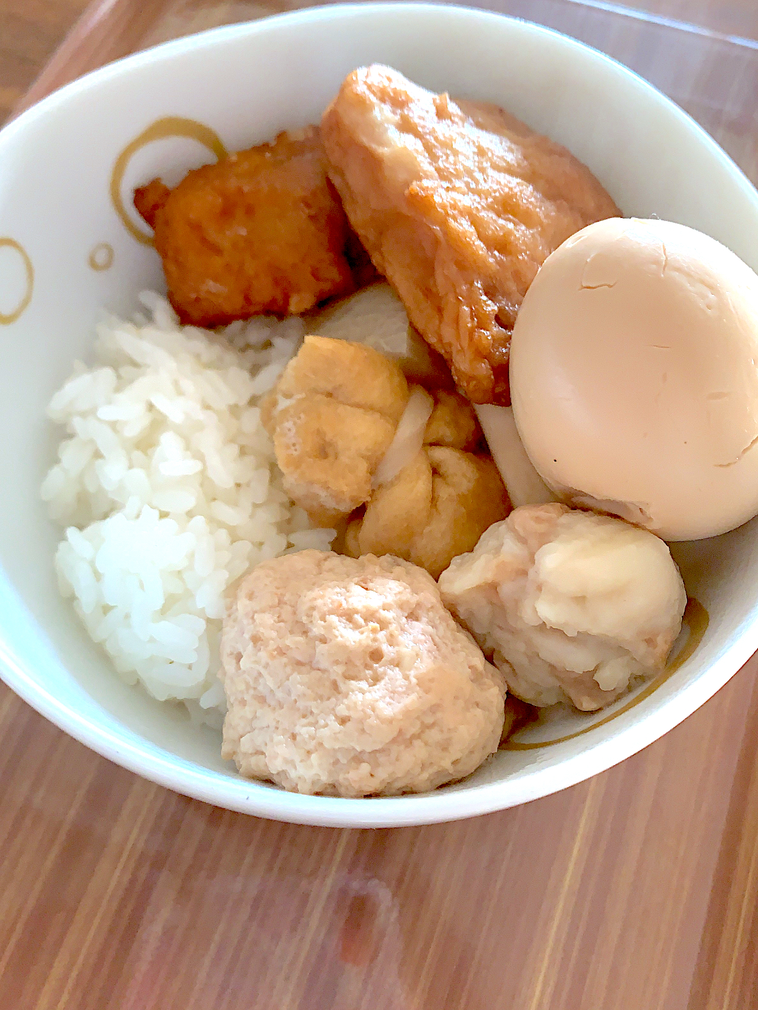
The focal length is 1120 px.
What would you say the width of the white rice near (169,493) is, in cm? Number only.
5.1

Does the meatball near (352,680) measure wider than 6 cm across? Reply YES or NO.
NO

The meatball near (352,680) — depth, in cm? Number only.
16.0

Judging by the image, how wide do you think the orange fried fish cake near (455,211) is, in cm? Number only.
3.6

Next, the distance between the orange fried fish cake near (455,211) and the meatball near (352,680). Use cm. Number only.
7.6

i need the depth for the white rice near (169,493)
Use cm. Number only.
19.3

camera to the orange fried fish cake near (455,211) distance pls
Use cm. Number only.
17.9

